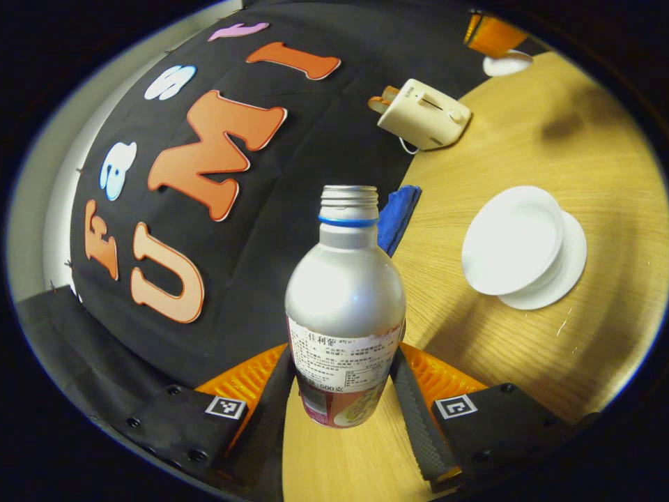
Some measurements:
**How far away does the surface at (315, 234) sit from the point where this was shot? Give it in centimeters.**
53.7 cm

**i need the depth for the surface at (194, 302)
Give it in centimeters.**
53.5 cm

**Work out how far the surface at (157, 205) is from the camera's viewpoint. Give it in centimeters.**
46.2 cm

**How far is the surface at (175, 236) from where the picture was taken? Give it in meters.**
0.489 m

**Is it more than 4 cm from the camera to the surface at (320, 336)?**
yes

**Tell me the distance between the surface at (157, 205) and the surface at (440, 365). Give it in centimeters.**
69.6 cm

